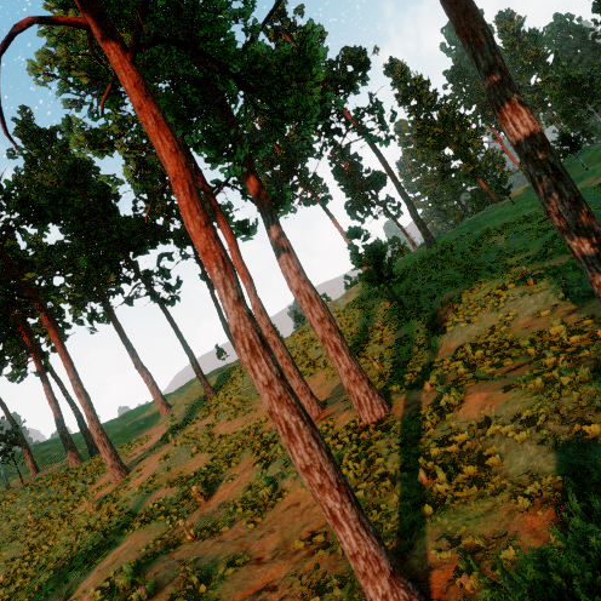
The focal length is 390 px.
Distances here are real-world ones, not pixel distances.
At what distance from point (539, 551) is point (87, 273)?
26.4m

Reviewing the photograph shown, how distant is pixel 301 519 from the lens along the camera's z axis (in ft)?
34.8

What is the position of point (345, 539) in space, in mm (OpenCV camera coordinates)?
(672, 3629, 6064)

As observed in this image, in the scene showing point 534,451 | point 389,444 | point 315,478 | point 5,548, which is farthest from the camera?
point 5,548

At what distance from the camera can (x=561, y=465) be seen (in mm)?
6836

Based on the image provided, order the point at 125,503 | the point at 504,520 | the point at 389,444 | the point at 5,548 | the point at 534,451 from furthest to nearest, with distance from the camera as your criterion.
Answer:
1. the point at 5,548
2. the point at 125,503
3. the point at 389,444
4. the point at 534,451
5. the point at 504,520

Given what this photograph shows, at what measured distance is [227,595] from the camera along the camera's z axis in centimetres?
890

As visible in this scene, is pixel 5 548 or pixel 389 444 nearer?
pixel 389 444

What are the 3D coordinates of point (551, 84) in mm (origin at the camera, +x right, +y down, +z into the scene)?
(42071, -36477, 66333)

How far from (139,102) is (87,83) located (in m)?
9.88

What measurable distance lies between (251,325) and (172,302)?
27.2 m

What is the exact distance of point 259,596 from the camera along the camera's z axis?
845 cm

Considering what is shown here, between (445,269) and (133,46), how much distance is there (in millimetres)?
26791

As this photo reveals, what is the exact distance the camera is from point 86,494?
24.2 meters

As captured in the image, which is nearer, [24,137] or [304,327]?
[304,327]

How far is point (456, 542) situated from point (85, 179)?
38555 millimetres

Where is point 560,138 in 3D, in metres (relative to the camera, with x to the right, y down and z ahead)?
(26.31, -16.53, 40.36)

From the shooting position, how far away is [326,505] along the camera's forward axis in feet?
19.9

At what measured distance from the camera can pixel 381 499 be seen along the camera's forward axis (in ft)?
30.7

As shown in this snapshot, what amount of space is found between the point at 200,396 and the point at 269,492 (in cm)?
2241

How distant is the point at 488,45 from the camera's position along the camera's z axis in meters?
8.91

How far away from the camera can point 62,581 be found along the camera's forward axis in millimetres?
15292

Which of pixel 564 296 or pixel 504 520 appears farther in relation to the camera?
pixel 564 296
